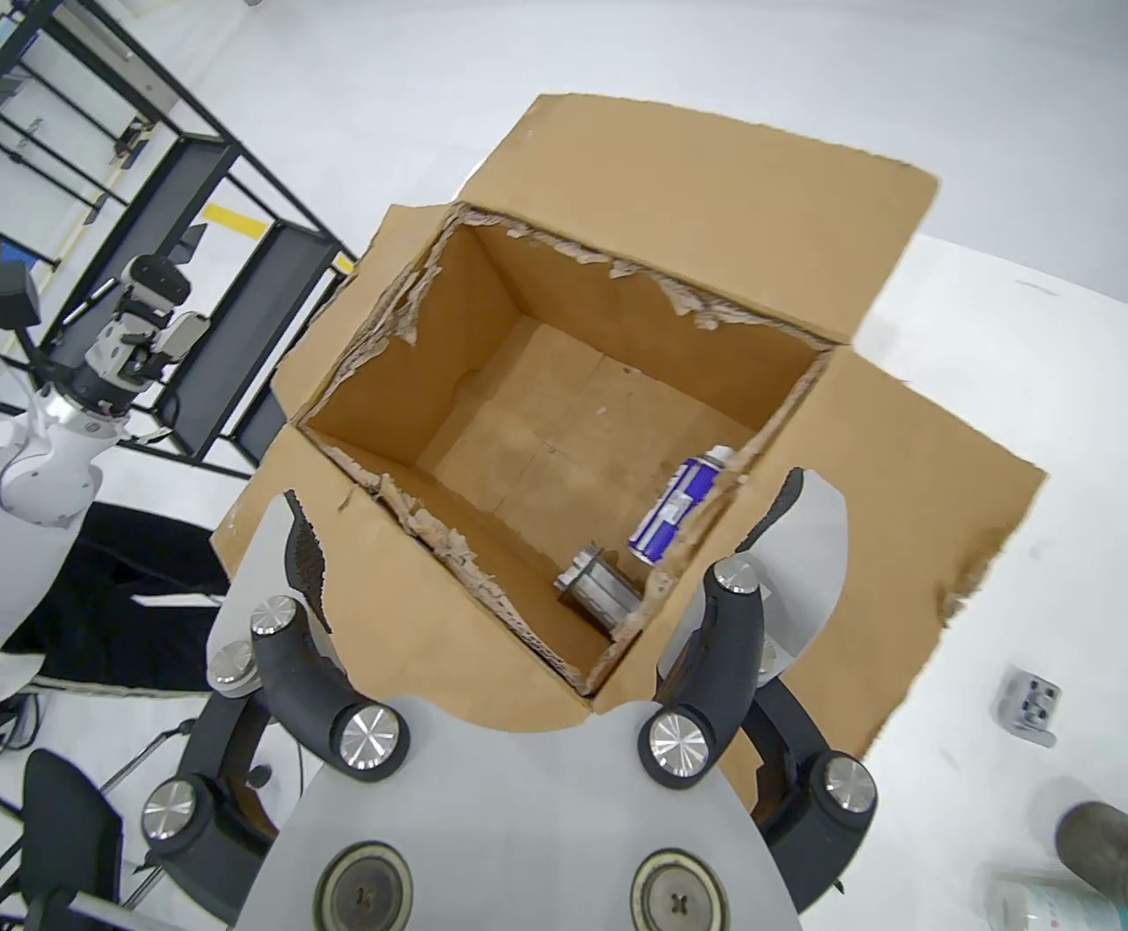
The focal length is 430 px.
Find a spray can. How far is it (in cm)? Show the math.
Pixel: (691, 483)
Edge pixels: (637, 557), (719, 445)
Apparent span = √((719 − 637)² + (557 − 445)²) = 139 px
Real span ≈ 11.3 cm
Distance = focal length × real span ÷ apparent span = 430 × 11.3 ÷ 139 = 35.0 cm
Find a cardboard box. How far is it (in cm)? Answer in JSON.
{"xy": [644, 286], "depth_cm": 28.8}
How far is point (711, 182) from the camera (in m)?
0.268
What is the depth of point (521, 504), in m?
0.431
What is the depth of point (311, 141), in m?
2.055
